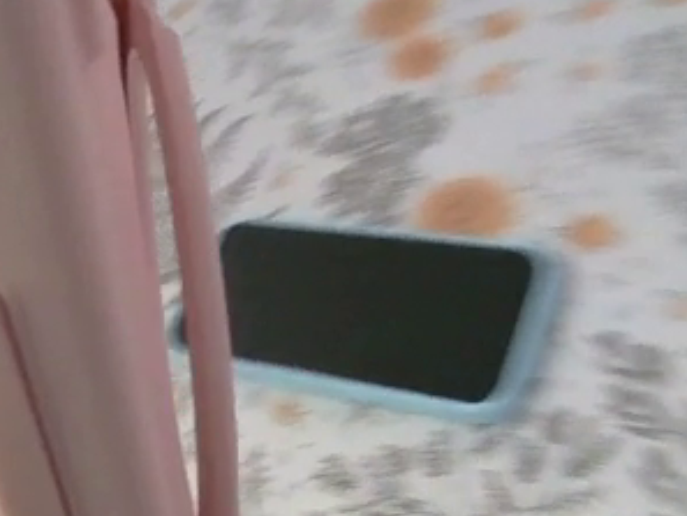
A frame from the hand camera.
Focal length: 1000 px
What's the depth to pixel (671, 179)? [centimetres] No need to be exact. 41 centimetres
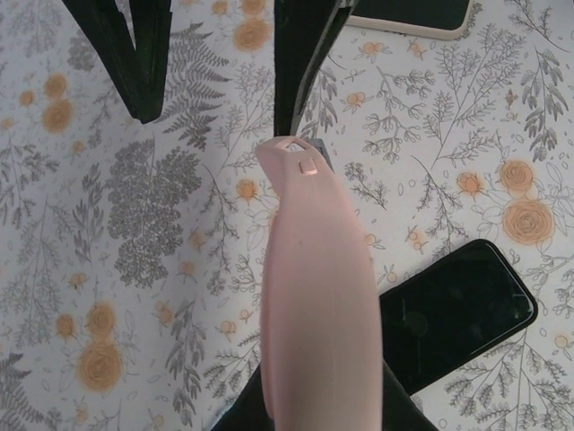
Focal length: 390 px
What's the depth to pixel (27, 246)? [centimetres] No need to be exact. 42 centimetres
